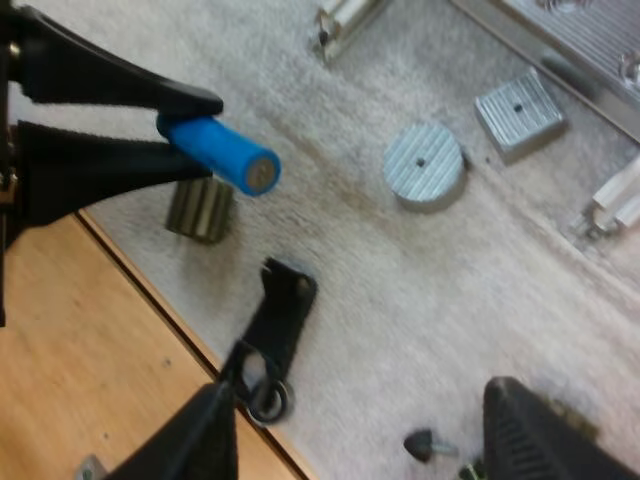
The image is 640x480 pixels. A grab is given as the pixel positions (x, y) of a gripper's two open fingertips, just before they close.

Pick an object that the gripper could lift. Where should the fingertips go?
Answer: [[474, 149], [564, 97]]

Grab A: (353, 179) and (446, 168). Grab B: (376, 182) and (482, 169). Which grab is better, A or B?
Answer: B

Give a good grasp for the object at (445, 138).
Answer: [[378, 199], [478, 148]]

